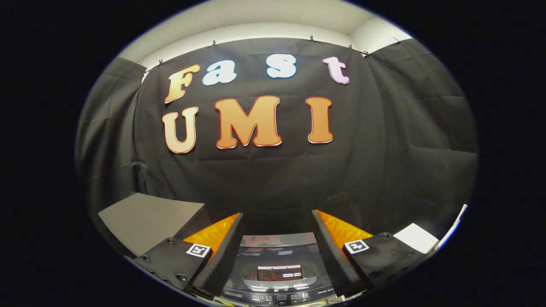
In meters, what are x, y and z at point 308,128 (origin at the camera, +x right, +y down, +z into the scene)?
(0.183, -0.197, 0.761)

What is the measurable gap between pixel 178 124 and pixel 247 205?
0.731m

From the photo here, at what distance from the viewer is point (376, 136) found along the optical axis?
80.8 centimetres

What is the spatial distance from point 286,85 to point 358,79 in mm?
608

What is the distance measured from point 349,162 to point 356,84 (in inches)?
26.92

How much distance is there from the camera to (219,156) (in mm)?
741

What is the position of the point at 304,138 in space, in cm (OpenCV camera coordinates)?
(15.9, -13.4, 76.2)

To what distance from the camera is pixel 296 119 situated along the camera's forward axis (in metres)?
0.753

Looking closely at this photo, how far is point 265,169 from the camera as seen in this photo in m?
0.760

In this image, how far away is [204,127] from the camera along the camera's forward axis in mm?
725

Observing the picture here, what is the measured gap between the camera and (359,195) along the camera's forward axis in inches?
32.67

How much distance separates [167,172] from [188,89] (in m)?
0.662

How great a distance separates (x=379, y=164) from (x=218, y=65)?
1.411m

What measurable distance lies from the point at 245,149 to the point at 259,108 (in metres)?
0.269

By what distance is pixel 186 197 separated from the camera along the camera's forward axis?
2.456ft

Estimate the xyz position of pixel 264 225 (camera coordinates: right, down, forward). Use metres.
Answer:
(-0.073, 0.479, 0.785)

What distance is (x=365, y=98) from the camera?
78.2 centimetres

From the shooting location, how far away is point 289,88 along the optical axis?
736mm
